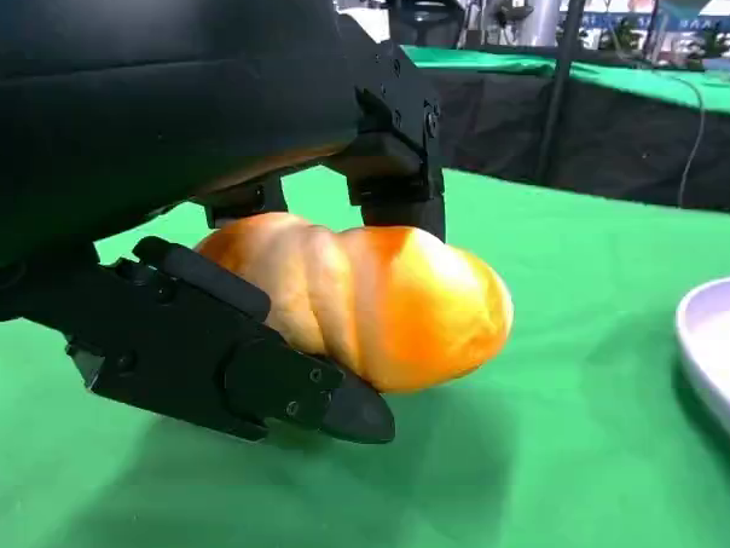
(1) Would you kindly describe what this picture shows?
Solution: A black robotic gripper holds a golden-orange, bread-like item above a green surface, with part of a pale dish visible at the right.
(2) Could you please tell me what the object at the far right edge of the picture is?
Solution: A pale, round-edged dish
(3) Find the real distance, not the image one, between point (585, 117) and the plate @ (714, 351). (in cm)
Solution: 77.3 centimetres
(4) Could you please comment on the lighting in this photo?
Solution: The scene is brightly lit, with strong highlights on the held item and soft shadows on the surface below.
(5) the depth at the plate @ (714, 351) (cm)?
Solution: 21.1 centimetres
